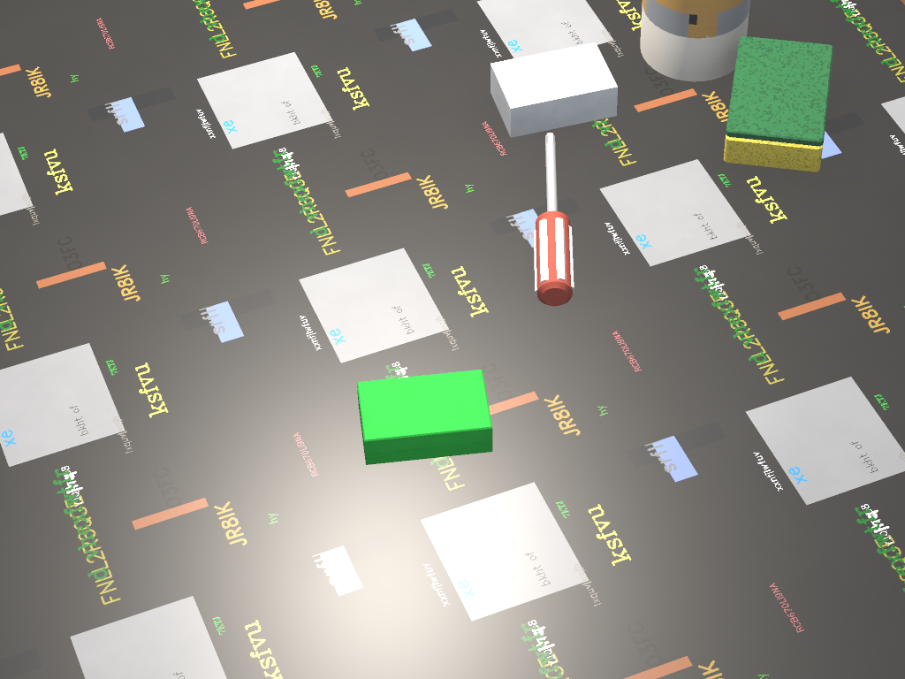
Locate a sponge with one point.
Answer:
(779, 103)

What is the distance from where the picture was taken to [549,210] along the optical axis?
5.063 feet

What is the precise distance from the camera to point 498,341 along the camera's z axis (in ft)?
4.872

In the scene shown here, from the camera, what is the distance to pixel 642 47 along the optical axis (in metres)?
1.667

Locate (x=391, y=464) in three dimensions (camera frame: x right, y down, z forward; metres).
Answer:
(-0.037, 0.076, 1.418)

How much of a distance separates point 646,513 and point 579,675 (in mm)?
124

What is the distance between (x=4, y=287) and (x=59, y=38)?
0.252 metres

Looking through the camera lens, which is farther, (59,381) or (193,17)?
(193,17)

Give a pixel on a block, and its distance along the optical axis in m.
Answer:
[553, 89], 1.605 m

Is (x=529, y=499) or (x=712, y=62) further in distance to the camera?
(x=712, y=62)

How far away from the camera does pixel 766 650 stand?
1.320 metres

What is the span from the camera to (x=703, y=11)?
160.3cm

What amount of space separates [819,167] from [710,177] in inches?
2.94

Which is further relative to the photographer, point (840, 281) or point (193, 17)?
point (193, 17)

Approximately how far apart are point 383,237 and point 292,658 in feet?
1.119

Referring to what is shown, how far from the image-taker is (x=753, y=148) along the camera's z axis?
1577 mm

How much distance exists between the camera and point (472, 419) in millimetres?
1410

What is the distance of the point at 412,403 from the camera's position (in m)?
1.419

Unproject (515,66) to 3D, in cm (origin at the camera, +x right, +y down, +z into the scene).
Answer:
(4.4, -19.1, 162.2)
